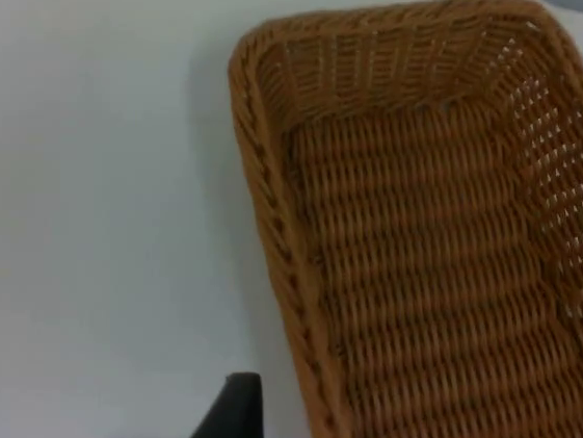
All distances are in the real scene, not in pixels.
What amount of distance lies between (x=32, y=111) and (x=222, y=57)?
4.35 inches

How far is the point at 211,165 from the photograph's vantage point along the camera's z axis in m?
0.352

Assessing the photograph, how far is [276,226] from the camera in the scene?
0.284 meters

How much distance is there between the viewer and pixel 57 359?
0.302 metres

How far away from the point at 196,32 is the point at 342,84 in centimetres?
9.4

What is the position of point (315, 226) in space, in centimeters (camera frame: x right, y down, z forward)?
(1.3, 0.4, 35.0)

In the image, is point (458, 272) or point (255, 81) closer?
point (255, 81)

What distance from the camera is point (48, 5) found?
1.201 feet

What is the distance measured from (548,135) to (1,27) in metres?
0.309

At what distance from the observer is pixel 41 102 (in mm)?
345

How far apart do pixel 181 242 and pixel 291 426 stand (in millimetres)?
109

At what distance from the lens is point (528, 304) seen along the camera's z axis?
1.180ft

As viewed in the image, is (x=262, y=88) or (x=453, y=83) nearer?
(x=262, y=88)

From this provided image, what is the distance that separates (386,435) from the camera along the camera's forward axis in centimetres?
32.0

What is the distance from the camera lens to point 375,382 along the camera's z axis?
328 millimetres

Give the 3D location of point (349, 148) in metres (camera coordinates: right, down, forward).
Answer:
(0.033, -0.041, 0.368)

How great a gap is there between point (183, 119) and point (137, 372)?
0.141 m

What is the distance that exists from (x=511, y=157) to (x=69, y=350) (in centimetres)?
26.9

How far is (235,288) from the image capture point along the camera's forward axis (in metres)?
0.332

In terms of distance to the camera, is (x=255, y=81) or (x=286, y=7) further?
(x=286, y=7)

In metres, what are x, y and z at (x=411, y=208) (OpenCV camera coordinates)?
(0.068, -0.006, 0.363)
